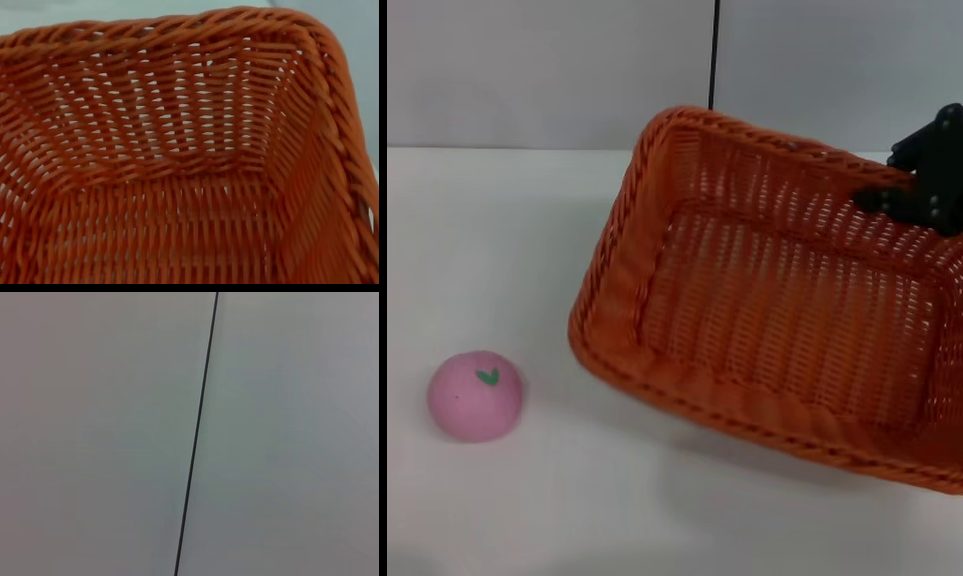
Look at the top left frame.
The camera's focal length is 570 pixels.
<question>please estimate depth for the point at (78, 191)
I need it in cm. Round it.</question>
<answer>38 cm.</answer>
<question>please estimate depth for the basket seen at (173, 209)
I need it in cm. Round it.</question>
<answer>37 cm.</answer>
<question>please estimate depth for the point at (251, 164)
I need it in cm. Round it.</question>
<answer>38 cm.</answer>
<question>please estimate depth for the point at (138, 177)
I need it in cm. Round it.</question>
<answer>38 cm.</answer>
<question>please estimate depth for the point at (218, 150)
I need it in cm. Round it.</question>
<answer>37 cm.</answer>
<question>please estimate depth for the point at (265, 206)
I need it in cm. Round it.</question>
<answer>36 cm.</answer>
